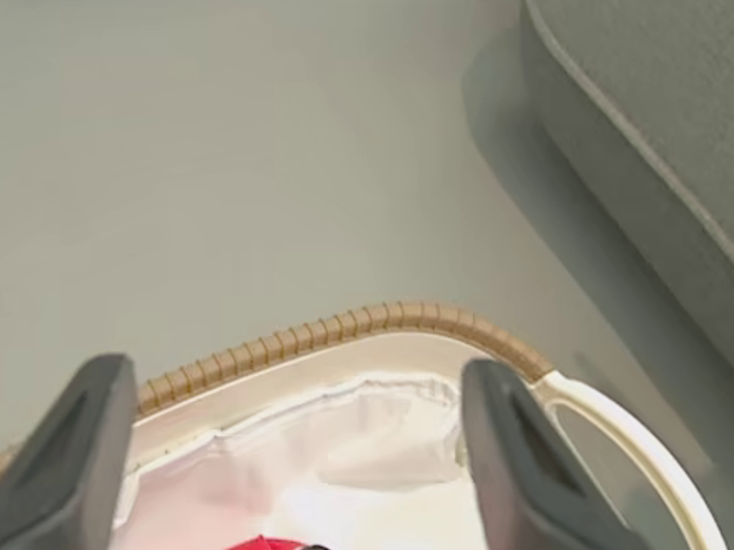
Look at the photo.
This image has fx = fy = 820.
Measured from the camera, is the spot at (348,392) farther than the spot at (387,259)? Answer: no
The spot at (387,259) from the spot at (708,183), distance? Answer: about 19.0 centimeters
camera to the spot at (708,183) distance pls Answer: about 45.3 centimeters
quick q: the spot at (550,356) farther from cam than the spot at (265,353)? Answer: yes
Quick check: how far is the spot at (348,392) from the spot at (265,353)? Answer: about 5.6 centimeters
